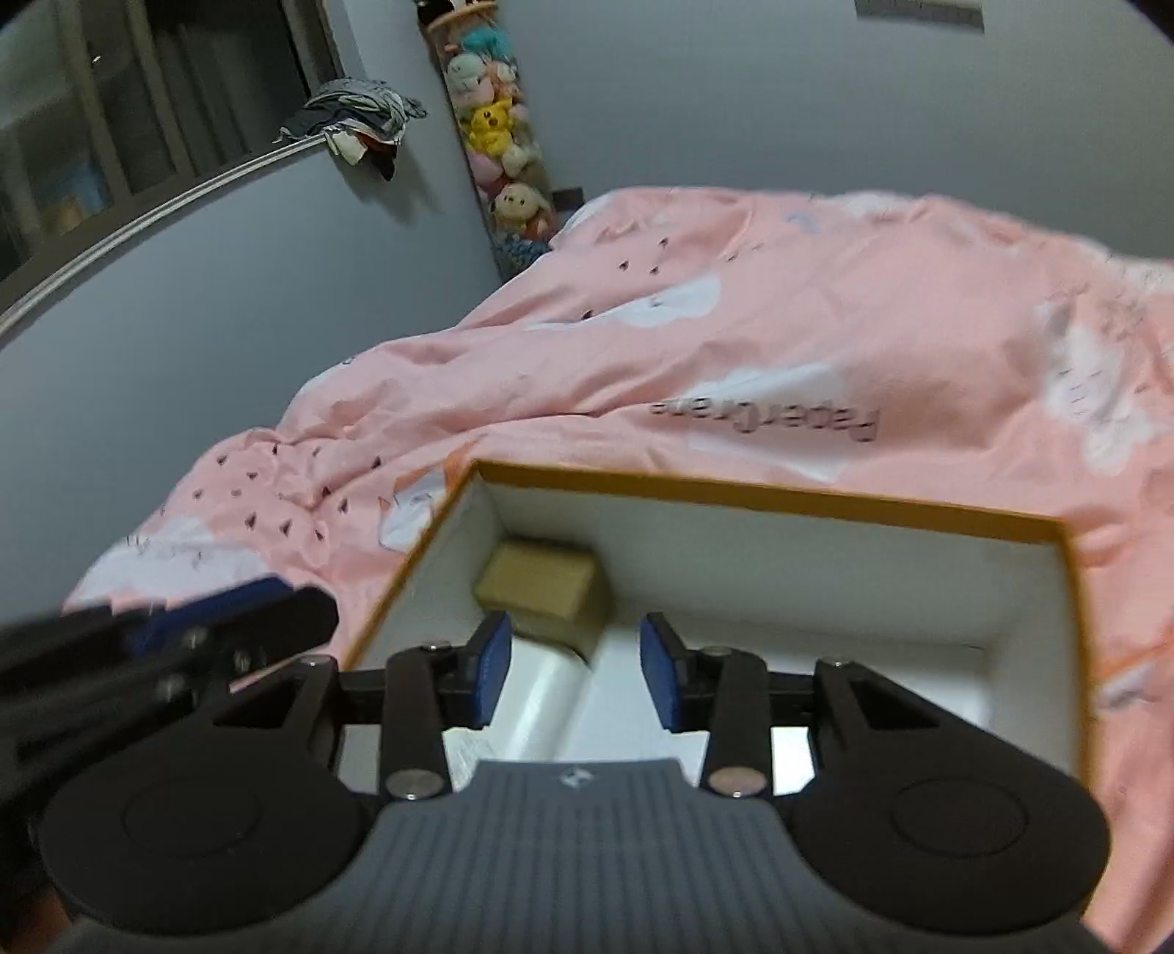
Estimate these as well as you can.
Given the open box at pixel (771, 503), is the small tan carton at pixel (540, 580) left or right of it in the image?
Left.
Does the small tan carton at pixel (540, 580) measure wider than 19 centimeters? True or false?
False.
